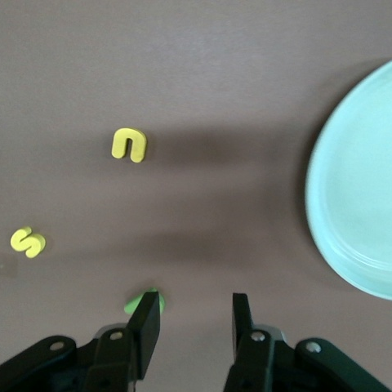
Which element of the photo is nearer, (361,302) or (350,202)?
(350,202)

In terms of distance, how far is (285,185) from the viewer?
0.253 metres

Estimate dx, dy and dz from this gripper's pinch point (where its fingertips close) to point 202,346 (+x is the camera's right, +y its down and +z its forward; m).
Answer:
(0.005, 0.082, 0.134)

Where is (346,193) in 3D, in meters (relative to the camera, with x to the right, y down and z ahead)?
(0.121, -0.002, 0.246)

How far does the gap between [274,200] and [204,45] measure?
13.0 cm

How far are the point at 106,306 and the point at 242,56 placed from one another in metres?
0.242

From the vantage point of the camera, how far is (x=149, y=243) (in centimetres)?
27.3

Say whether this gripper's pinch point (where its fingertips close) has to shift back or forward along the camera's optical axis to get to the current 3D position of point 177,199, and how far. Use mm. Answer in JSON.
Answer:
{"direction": "forward", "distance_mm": 97}

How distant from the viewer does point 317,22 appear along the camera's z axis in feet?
0.721

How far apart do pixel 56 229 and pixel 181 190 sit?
0.112 m

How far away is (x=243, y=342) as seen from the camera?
0.111 meters

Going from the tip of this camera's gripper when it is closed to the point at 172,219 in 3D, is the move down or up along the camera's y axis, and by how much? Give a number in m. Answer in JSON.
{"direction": "up", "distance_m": 0.041}

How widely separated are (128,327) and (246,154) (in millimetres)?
163

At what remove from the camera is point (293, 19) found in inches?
8.66

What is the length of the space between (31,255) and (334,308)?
27.0 centimetres

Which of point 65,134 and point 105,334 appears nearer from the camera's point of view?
point 105,334

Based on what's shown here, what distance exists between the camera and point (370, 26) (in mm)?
218

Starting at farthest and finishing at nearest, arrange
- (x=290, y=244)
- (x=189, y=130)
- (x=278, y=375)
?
(x=290, y=244)
(x=189, y=130)
(x=278, y=375)

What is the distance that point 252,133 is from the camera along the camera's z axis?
0.797 ft

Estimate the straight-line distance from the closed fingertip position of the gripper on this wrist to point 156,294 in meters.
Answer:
0.025

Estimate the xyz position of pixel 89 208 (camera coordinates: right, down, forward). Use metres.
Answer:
(-0.088, 0.010, 0.267)

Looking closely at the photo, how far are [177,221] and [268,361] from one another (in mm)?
175

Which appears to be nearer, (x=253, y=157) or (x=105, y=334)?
(x=105, y=334)

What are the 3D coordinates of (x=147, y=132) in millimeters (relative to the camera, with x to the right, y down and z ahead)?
(-37, -50, 248)

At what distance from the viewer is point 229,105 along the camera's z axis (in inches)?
9.39

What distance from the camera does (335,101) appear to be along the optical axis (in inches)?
9.17

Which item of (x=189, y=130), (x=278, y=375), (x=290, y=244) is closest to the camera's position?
(x=278, y=375)
